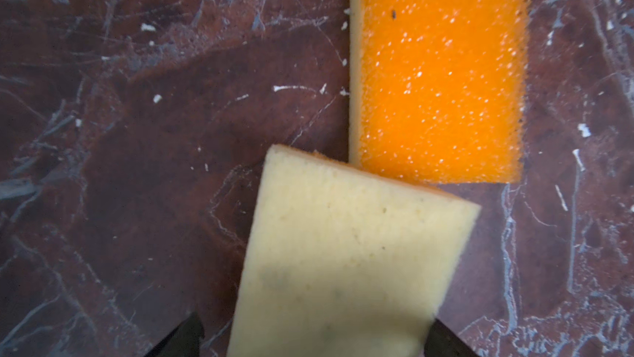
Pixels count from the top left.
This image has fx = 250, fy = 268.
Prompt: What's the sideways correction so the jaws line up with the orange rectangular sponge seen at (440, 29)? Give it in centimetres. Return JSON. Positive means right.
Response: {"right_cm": 5.0}

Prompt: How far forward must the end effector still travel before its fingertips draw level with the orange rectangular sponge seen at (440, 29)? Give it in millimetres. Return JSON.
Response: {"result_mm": 49}

